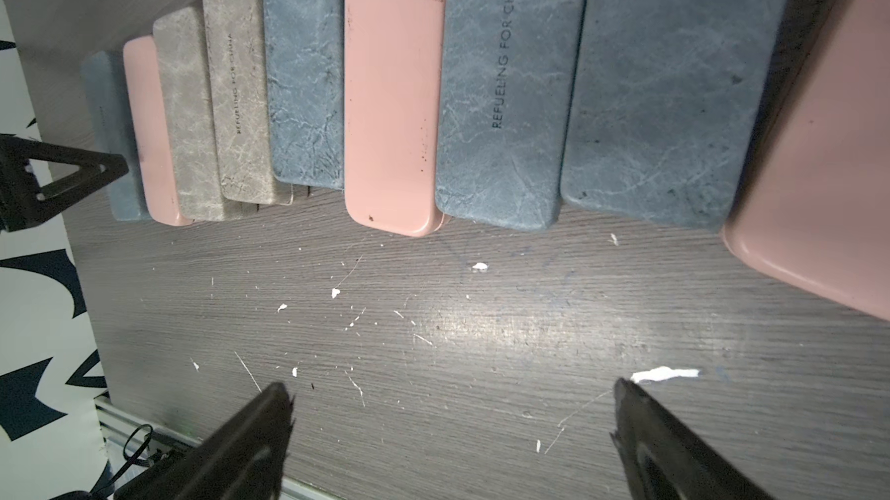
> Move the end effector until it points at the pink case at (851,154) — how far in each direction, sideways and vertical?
The offset is 130 mm to the right and 52 mm up.
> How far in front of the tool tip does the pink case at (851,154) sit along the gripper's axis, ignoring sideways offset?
Approx. 46 mm.
